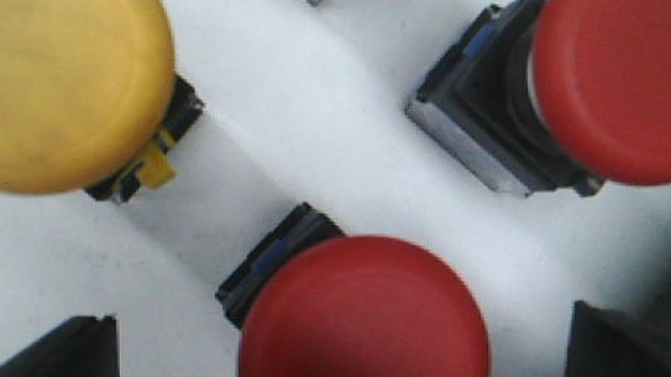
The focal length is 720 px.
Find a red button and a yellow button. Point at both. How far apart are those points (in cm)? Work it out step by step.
Red button: pixel (363, 358), depth ≈ 10.7 cm
Yellow button: pixel (28, 44), depth ≈ 9.7 cm
Gap across the image ≈ 6.3 cm
Depth gap = 10.7 − 9.7 = 1.0 cm
Distance = √(gap across the image² + depth gap²) = √(6.3² + 1.0²) = 6.4 cm
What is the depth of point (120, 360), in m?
0.17
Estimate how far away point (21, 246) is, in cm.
16.9
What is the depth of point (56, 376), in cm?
9.1
